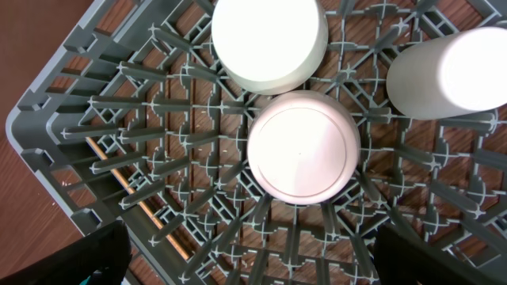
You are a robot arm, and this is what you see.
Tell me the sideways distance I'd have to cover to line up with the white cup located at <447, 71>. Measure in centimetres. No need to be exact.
right by 14

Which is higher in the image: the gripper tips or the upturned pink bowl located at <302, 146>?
the upturned pink bowl located at <302, 146>

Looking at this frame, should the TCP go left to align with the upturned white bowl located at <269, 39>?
no

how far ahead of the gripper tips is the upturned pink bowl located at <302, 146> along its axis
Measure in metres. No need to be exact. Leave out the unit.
0.14

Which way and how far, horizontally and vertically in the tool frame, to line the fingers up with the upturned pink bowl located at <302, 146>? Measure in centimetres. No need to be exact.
right by 4, down by 3

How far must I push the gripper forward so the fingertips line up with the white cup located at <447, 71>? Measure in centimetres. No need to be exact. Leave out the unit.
11

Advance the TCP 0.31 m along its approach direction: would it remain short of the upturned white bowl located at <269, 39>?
no

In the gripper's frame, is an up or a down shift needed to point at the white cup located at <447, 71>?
up

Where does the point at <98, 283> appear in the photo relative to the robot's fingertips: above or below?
below

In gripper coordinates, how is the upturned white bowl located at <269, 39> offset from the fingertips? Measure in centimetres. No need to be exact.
right by 2, up by 6, forward by 17

